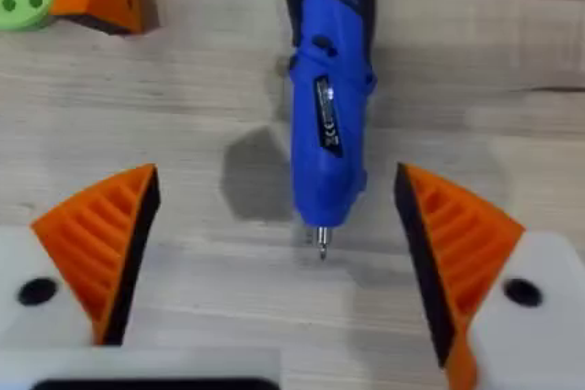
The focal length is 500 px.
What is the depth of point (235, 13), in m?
0.346
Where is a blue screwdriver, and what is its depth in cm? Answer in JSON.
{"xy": [330, 4], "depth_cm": 30.3}
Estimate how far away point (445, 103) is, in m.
0.342
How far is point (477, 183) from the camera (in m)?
0.347
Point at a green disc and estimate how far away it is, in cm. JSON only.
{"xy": [10, 10], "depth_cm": 34.1}
